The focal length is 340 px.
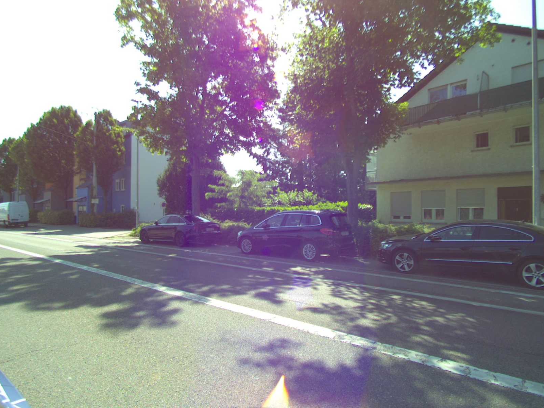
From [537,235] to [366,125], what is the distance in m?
6.31

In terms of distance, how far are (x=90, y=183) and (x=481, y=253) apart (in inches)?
1483

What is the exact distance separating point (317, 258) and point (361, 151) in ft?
15.2

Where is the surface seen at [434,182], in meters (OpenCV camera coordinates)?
(8.51, -1.13, 18.15)

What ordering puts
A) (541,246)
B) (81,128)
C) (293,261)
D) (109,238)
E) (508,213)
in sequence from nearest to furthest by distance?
1. (541,246)
2. (293,261)
3. (508,213)
4. (109,238)
5. (81,128)

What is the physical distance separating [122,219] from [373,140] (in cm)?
2773

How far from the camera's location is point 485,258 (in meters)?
7.92

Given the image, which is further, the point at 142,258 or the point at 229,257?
the point at 229,257

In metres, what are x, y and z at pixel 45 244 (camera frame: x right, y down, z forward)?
(-10.63, 1.83, 15.52)

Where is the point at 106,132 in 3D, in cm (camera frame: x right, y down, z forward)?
(-1551, -656, 3134)

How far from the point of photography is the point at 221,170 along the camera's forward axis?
88.0 feet

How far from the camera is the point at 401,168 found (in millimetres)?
19852

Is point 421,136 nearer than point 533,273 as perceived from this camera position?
No

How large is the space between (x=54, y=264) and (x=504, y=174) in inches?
686

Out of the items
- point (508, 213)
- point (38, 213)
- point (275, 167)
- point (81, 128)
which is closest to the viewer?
point (508, 213)

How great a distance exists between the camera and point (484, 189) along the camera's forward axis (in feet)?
55.3

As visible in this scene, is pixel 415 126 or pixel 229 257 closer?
pixel 229 257

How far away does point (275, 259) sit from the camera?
11.7 m

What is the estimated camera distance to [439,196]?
1837 cm

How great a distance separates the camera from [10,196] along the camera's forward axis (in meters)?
52.5

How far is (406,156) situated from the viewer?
19.6 metres

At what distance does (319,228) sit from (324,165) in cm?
2255

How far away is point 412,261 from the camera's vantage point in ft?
29.0
